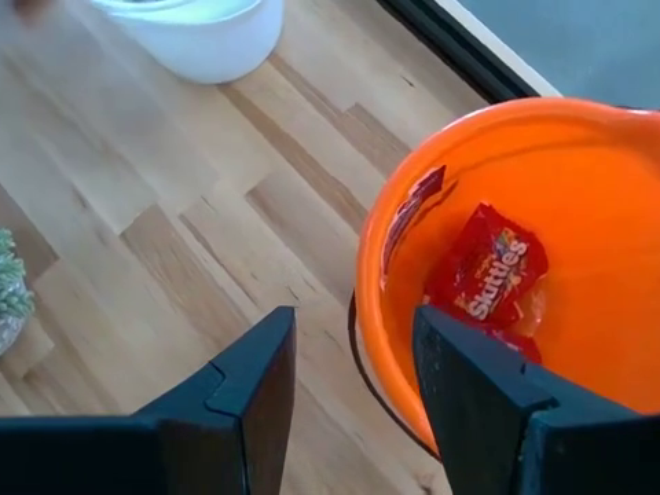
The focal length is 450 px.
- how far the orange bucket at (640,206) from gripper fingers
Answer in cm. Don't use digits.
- nineteen centimetres
